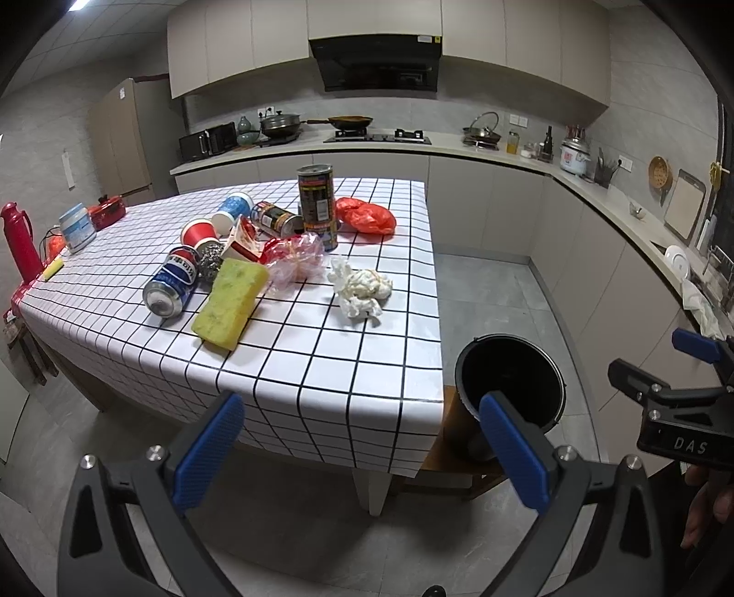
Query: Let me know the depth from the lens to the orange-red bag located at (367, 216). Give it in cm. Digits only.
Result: 42.7
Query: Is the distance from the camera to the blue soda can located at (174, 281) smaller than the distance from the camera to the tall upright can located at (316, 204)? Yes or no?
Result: Yes
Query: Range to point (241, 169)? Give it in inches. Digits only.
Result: 70.2
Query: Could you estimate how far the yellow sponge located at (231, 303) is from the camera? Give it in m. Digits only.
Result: 0.281
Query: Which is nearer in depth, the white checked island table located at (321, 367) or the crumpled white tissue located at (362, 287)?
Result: white checked island table
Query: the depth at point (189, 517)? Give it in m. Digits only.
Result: 0.748
